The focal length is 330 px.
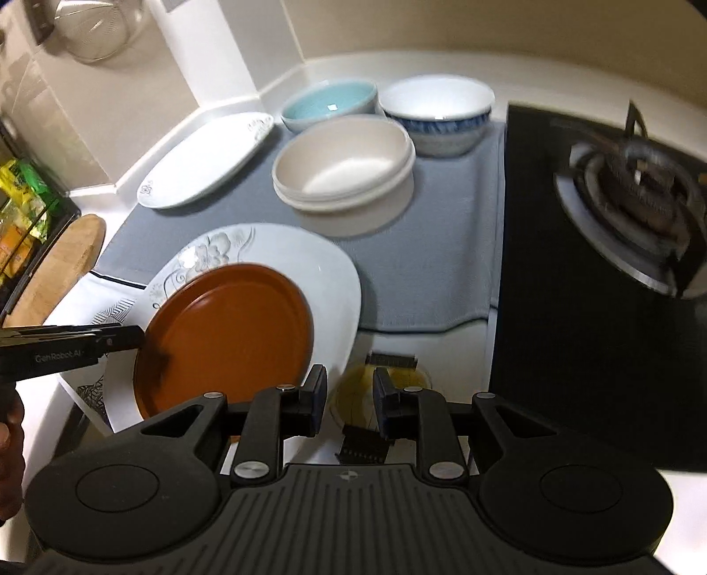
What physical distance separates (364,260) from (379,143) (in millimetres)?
128

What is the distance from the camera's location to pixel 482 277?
0.642ft

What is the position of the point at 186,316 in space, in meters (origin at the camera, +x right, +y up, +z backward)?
(-0.129, -0.019, -0.245)

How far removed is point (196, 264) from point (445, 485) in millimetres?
279

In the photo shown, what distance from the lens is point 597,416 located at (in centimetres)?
14.7

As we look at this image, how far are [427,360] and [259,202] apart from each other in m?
0.249

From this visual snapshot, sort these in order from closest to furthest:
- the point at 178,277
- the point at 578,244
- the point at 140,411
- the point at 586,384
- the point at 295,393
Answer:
1. the point at 295,393
2. the point at 586,384
3. the point at 140,411
4. the point at 578,244
5. the point at 178,277

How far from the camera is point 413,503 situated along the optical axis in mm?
48

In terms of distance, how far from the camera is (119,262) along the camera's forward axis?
1.189 ft

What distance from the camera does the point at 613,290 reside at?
184 millimetres

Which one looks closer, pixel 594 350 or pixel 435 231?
pixel 594 350

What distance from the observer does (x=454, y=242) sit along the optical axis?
0.783 feet

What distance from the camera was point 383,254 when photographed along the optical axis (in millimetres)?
253

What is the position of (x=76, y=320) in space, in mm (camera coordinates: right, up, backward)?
(-325, -32, -299)

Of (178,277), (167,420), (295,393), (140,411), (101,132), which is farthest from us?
(101,132)

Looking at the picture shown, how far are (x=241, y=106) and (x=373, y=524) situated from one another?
58.3 centimetres

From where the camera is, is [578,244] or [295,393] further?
[578,244]

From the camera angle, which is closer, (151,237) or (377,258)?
(377,258)

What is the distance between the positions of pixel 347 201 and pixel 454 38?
392 millimetres

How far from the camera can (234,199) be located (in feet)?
1.180

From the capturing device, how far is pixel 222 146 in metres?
0.450

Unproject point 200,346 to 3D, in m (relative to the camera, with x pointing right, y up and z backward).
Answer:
(-0.103, -0.038, -0.217)

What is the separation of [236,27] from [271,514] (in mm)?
563
